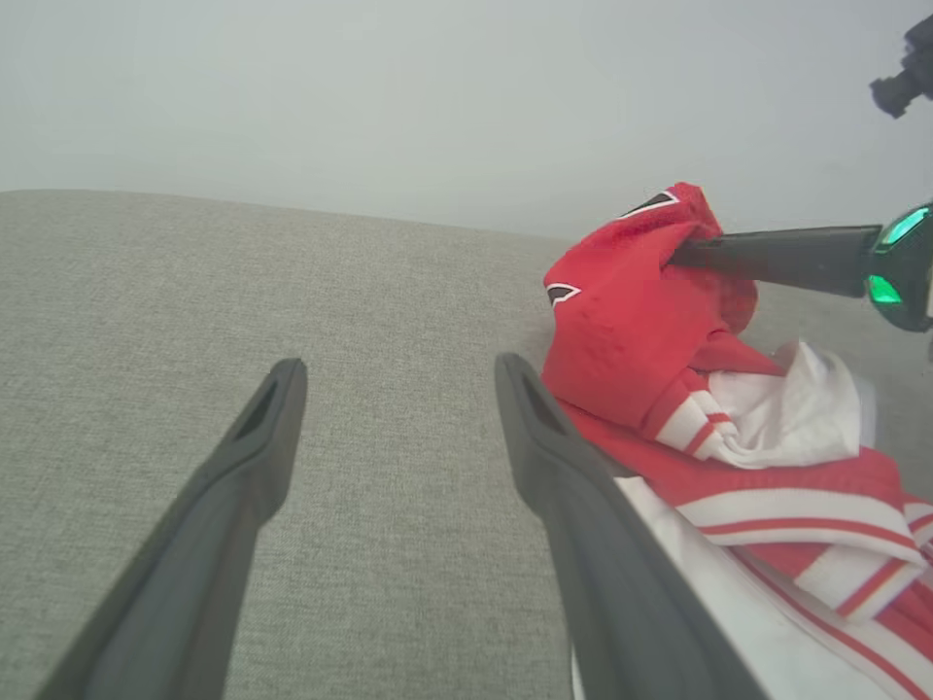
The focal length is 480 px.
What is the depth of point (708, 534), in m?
0.178
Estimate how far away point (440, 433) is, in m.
0.225
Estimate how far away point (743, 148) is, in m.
0.552
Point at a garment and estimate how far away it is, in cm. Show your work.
Position in the image: (756, 463)
Endpoints: (704, 535), (859, 399)
Span in the image = √((859 - 704)² + (535 - 399)²) = 206 px
Actual span ≈ 7.6 cm
Depth = focal length × actual span / span in the image = 480 × 7.6 / 206 = 17.7 cm
